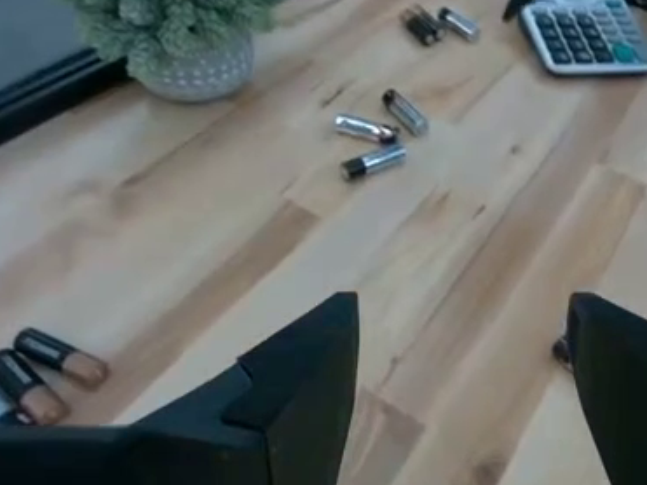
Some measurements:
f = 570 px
Which of point 227,103 or point 374,220 is the shorter distance from the camera?
a: point 374,220 b: point 227,103

a: point 374,220

What's the spatial distance between point 557,437 and point 227,103?
a: 0.727m b: 0.353m

b: 0.353m

What is the depth value of point 609,159?
a: 0.428m b: 0.827m c: 1.599m

a: 0.428m

Please determine how far apart point 609,159 and point 543,143 are.
a: 0.055m b: 0.029m c: 0.103m d: 0.192m

a: 0.055m

need distance point 293,288 to point 374,220
a: 0.117m b: 0.077m

b: 0.077m

In this picture, how far from the camera is point 543,143?
a: 0.254m b: 0.442m

b: 0.442m

Could you estimate how far point 544,208 is from the camera?
a: 0.093m b: 0.191m c: 0.395m

c: 0.395m

Along the viewing direction, how far away is point 293,288?
a: 0.081m b: 0.217m c: 0.132m d: 0.356m

d: 0.356m

